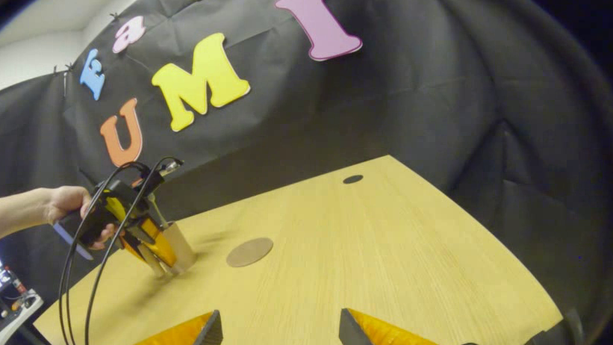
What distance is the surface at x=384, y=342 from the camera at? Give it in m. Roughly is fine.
0.08
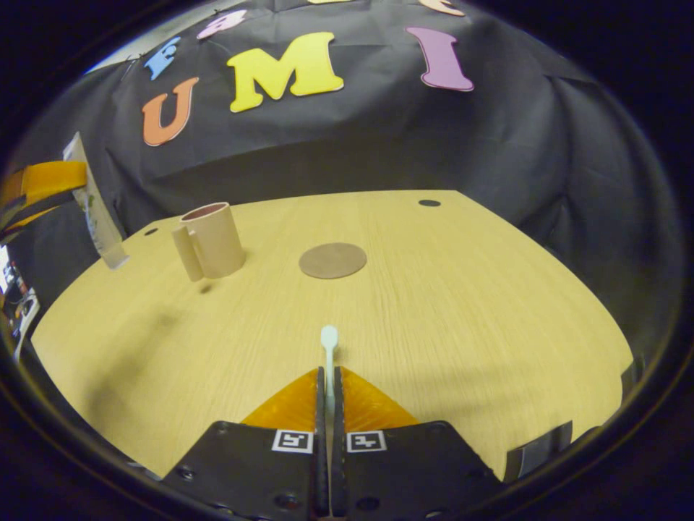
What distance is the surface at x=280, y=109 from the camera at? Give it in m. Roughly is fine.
0.50
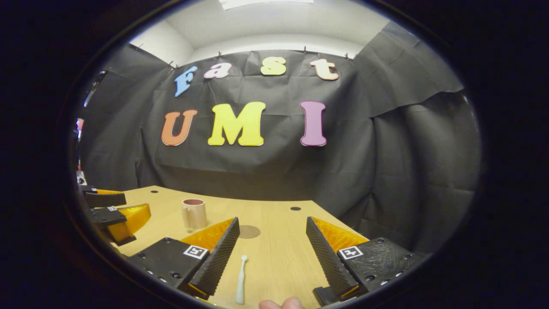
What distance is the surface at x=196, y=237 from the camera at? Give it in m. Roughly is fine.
0.09
